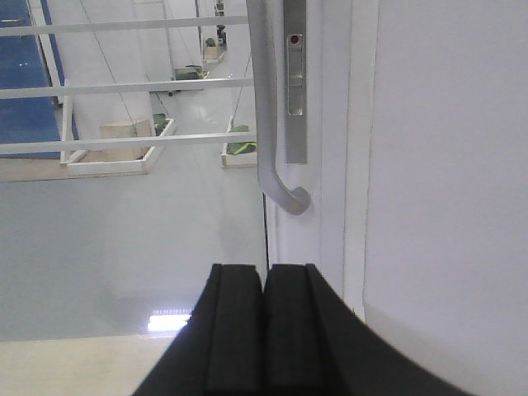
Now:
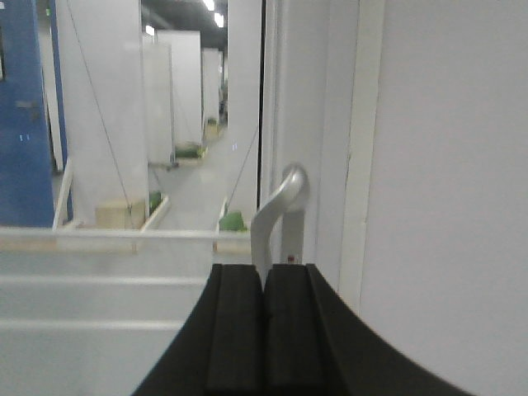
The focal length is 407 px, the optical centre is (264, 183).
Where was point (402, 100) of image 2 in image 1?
out of view
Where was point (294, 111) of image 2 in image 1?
out of view
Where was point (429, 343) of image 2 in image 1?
[453, 126]
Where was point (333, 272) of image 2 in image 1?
[343, 44]
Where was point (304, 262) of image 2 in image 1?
[308, 34]
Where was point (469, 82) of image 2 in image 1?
out of view
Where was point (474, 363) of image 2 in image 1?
[504, 146]
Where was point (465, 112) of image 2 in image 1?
out of view
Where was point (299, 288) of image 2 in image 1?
on the gripper
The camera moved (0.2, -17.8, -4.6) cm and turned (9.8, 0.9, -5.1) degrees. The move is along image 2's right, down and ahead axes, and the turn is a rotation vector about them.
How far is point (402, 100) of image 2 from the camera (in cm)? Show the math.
In image 1: out of view, so can't triangulate
Estimated depth ≈ 48.4 cm
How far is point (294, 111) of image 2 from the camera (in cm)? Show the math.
In image 1: out of view, so can't triangulate
Estimated depth ≈ 46.8 cm
